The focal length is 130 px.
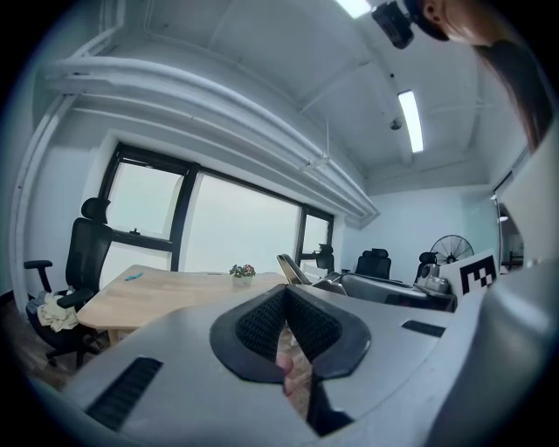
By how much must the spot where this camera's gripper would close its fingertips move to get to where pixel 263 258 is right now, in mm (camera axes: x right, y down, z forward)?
(-254, 461, 1679)

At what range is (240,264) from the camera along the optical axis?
62.84 inches

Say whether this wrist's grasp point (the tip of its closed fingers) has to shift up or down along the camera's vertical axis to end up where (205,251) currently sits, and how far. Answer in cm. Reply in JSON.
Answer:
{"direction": "down", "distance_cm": 27.5}

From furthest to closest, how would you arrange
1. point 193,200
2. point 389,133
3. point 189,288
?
point 389,133
point 193,200
point 189,288

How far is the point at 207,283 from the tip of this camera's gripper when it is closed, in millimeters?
979

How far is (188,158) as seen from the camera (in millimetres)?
1111

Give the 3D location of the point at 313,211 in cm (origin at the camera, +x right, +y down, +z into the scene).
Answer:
(57.9, -18.8, 232.5)

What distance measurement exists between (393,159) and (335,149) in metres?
1.636

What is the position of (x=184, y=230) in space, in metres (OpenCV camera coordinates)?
(-1.029, 0.095, 1.226)

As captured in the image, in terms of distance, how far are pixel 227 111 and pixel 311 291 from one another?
4.087 feet

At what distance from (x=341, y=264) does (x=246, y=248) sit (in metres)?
1.874

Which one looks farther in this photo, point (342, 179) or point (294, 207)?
point (294, 207)

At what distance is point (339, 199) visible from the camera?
2.322 m

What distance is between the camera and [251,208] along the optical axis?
170.9cm

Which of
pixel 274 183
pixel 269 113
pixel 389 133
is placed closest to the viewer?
pixel 269 113

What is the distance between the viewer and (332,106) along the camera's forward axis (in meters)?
1.632

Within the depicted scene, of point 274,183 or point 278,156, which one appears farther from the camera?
point 274,183

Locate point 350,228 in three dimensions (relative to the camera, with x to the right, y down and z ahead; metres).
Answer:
(1.559, 0.139, 2.744)

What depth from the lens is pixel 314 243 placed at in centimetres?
239.3

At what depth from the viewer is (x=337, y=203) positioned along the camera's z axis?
237.0cm

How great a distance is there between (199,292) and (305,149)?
140.3cm

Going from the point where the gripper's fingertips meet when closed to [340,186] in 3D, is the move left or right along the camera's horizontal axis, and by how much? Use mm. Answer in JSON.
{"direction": "right", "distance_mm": 861}

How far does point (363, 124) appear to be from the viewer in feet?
5.935

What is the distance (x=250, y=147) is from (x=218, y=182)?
0.564 m

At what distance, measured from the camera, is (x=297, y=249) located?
207.2 centimetres

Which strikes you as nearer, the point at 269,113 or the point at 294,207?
the point at 269,113

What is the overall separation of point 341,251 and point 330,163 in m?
1.769
